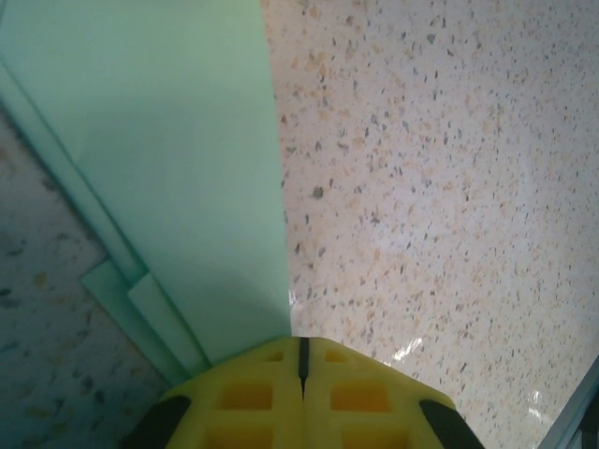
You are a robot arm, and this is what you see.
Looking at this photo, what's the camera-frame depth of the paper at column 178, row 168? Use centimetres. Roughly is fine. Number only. 7
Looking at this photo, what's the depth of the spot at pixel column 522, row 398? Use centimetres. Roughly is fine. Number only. 20
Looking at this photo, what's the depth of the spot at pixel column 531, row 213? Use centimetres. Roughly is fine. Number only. 18
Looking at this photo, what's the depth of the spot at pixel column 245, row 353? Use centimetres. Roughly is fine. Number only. 8
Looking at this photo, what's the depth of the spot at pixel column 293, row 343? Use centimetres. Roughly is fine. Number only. 9
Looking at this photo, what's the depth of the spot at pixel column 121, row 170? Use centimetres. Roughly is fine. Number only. 6
